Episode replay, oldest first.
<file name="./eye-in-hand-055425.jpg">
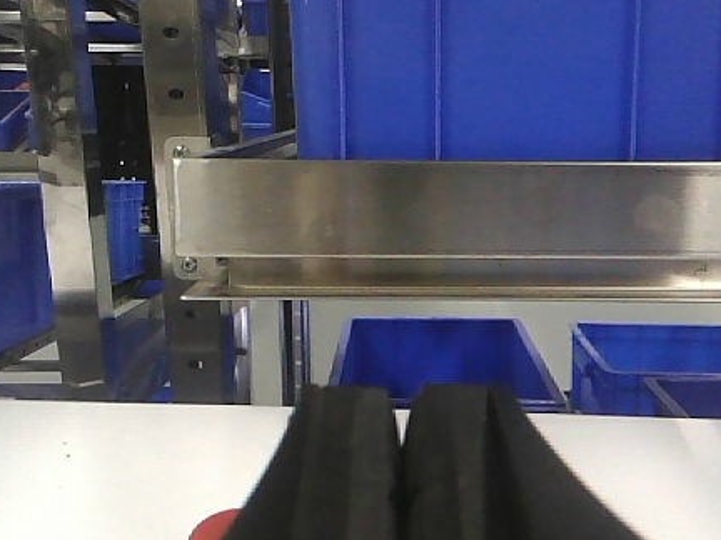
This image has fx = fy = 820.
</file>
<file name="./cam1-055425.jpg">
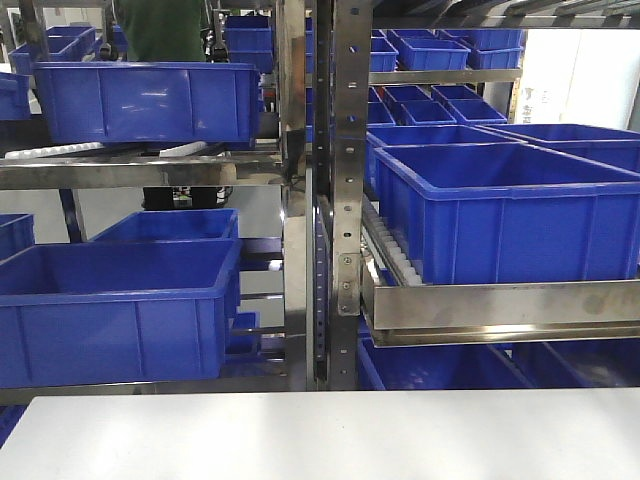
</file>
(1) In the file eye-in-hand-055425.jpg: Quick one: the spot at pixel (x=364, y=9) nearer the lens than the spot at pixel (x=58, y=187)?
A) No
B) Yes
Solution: B) Yes
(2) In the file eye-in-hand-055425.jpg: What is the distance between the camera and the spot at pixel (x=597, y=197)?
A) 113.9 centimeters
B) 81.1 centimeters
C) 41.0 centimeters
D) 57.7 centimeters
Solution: D) 57.7 centimeters
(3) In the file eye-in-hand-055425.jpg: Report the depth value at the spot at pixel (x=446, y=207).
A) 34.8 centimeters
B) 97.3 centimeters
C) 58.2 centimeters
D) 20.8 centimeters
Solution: C) 58.2 centimeters
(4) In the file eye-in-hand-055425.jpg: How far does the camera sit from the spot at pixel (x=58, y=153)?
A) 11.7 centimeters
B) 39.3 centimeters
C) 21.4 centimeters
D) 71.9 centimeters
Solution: D) 71.9 centimeters
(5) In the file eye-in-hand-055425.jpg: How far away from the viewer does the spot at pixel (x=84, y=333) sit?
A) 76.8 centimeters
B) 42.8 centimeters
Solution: A) 76.8 centimeters
